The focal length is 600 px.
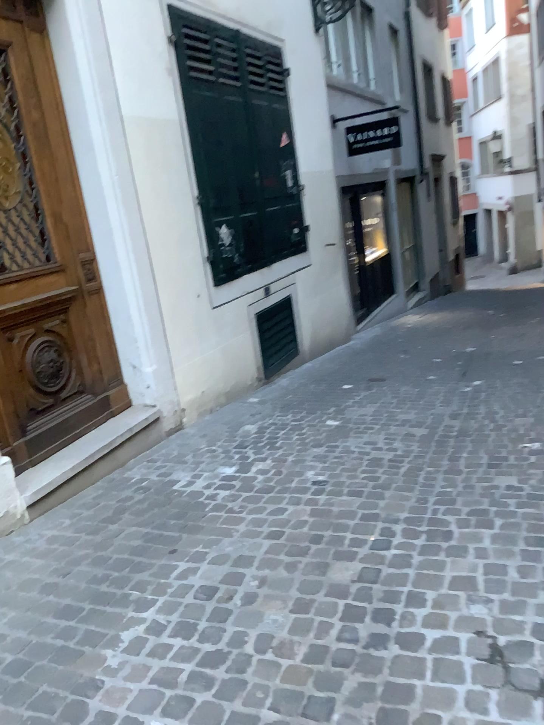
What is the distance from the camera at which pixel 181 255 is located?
168 inches

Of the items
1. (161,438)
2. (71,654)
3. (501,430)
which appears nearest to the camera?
(71,654)

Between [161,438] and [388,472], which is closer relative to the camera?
[388,472]

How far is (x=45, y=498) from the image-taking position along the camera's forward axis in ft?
10.4

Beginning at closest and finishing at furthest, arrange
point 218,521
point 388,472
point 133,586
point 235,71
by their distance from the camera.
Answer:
point 133,586
point 218,521
point 388,472
point 235,71

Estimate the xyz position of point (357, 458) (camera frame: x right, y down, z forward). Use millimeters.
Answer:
(477, 577, 3342)

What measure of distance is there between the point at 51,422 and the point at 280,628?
1.99 m

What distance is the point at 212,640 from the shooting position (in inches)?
76.3

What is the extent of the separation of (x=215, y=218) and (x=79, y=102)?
4.47 feet

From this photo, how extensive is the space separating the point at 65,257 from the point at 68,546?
1712mm

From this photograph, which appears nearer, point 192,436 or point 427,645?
point 427,645

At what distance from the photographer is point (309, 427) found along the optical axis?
3955 millimetres

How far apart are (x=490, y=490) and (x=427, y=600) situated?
0.91 meters

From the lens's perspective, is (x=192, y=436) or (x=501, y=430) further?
(x=192, y=436)

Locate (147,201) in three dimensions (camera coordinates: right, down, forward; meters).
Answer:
(-0.80, -1.00, 3.94)

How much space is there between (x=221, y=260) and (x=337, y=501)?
2.47 meters

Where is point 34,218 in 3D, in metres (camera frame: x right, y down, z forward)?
(-1.32, -0.76, 3.36)

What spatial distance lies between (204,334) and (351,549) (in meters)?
2.46

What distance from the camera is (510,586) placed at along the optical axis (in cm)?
200

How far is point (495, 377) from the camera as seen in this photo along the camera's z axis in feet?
15.8

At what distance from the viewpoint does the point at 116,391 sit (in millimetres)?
3941

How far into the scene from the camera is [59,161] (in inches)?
139

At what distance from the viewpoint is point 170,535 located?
266 cm
